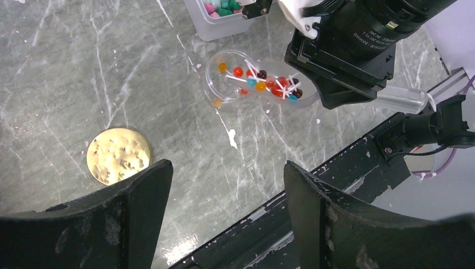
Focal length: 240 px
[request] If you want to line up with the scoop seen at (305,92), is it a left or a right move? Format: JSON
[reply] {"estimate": "right"}
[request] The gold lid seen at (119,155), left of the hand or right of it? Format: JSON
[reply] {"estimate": "left"}
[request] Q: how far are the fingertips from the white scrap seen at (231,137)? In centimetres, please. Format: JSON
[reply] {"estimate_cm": 25.5}
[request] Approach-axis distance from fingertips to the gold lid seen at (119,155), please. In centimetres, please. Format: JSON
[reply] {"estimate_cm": 11.0}
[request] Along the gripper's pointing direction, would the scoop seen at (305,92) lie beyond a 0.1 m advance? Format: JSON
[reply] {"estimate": true}
